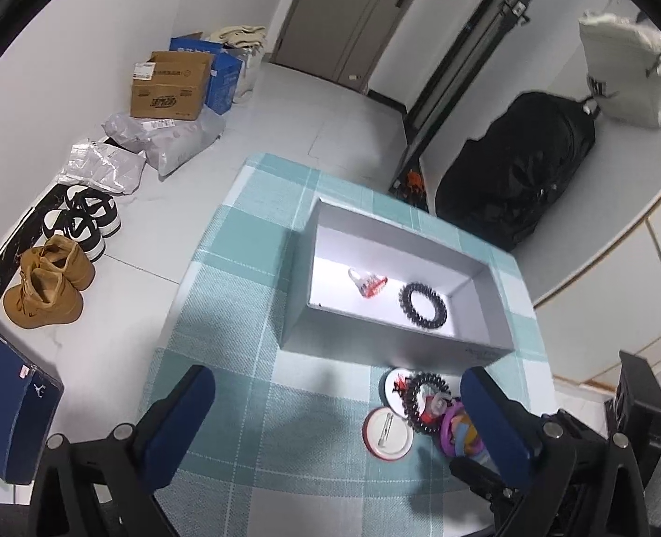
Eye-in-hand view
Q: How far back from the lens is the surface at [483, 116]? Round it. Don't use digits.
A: eighty-nine centimetres
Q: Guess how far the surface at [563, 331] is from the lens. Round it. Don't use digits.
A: fifty-five centimetres
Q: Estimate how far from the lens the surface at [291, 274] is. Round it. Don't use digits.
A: twenty-four centimetres
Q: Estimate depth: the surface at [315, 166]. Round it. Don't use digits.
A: one hundred fourteen centimetres
